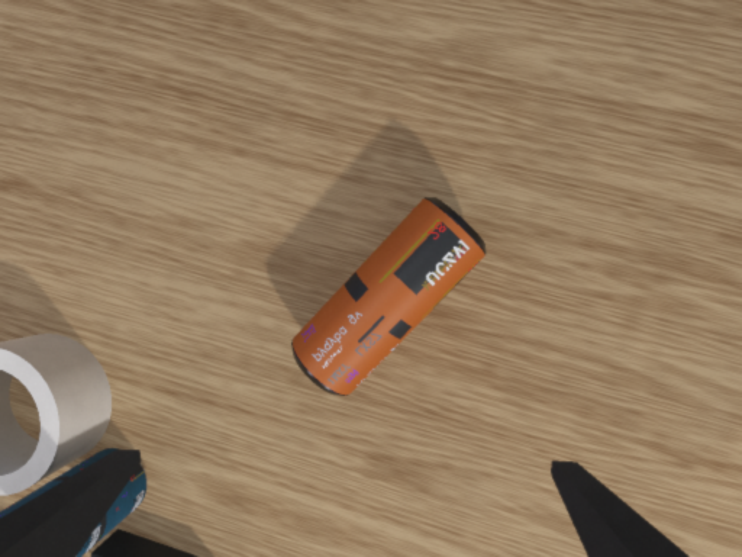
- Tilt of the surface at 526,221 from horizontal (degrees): 0
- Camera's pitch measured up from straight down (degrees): 7
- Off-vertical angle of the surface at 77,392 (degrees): 0
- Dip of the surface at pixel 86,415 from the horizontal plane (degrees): 90
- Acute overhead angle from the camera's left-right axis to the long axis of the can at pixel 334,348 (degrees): 47
